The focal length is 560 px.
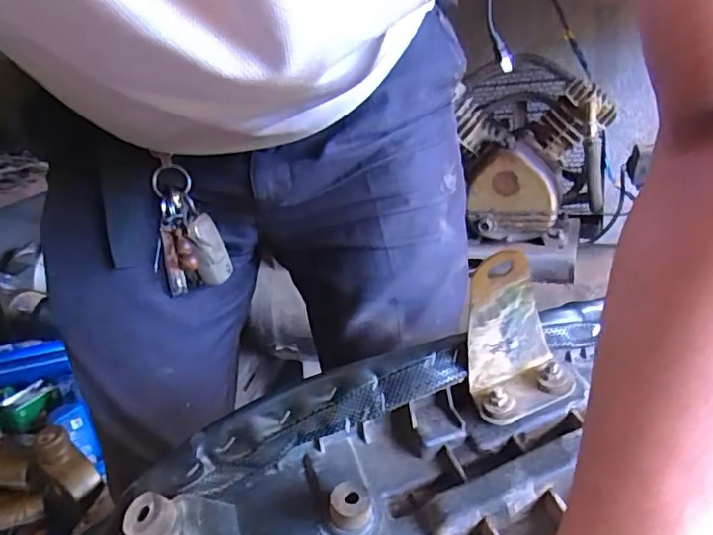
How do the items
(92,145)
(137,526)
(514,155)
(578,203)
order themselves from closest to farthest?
(137,526) < (92,145) < (514,155) < (578,203)

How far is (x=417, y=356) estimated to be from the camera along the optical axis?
37.3 centimetres

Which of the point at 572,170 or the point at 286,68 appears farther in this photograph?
the point at 572,170

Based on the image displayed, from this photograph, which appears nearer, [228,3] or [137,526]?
[228,3]

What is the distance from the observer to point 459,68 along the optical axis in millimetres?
507

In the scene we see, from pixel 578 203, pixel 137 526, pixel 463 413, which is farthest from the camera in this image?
pixel 578 203

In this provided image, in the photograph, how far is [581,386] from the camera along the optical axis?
0.370 metres

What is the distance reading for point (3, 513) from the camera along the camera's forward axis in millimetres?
1056

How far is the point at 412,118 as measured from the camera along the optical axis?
495mm

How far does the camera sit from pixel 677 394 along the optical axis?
0.598 ft

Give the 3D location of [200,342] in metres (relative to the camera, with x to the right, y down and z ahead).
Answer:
(-0.152, 0.073, 0.548)

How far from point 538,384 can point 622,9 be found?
1224 millimetres

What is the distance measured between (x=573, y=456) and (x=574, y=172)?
93.8 centimetres

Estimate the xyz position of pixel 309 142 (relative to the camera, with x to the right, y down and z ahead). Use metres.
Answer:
(-0.040, -0.108, 0.483)

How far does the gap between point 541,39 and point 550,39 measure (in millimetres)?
18

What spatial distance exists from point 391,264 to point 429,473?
7.75 inches

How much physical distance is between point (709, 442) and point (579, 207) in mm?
1040

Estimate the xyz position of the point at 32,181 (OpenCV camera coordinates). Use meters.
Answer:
(-0.992, -0.264, 1.716)

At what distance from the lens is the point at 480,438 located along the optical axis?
36.6cm

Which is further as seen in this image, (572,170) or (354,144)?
(572,170)

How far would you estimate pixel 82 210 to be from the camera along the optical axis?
496 millimetres

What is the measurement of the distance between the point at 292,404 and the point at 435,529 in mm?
113

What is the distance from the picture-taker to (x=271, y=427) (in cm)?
35.3
